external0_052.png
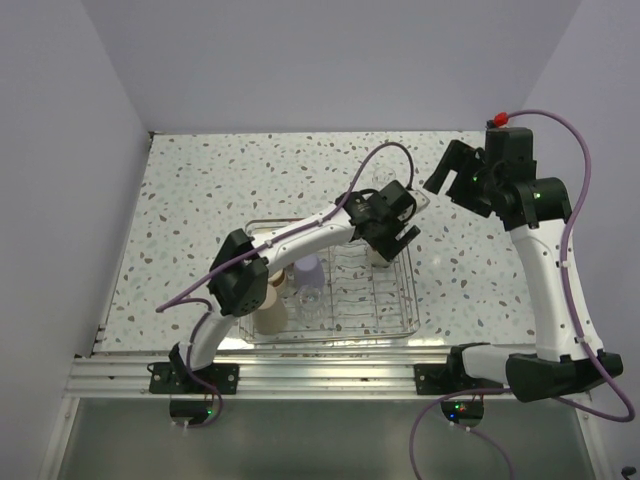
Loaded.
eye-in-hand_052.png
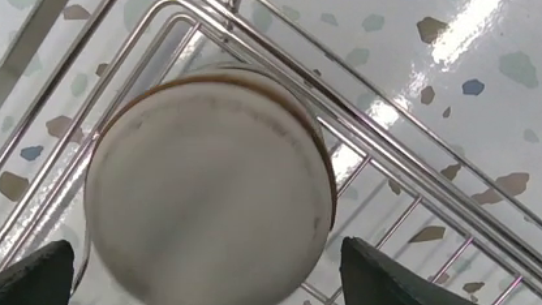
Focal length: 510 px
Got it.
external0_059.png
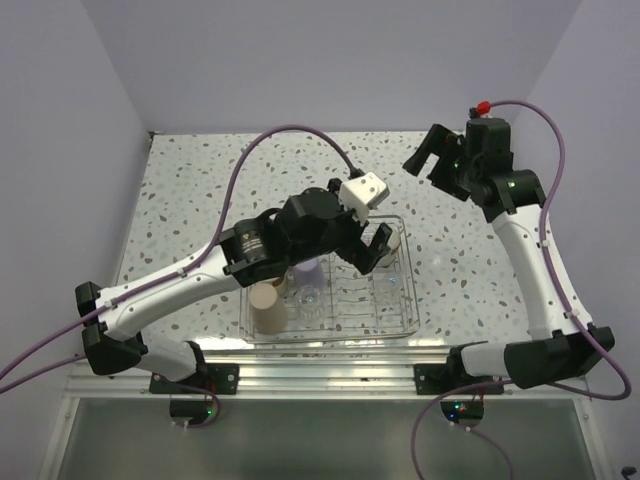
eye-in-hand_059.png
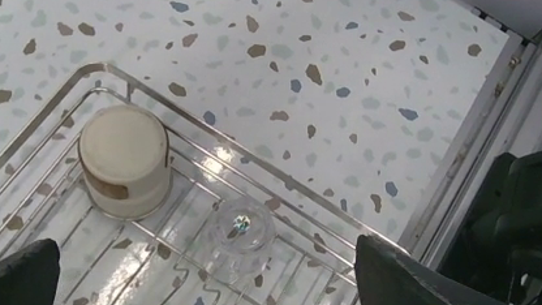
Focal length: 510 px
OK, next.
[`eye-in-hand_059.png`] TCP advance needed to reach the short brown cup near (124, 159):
17.1 centimetres.
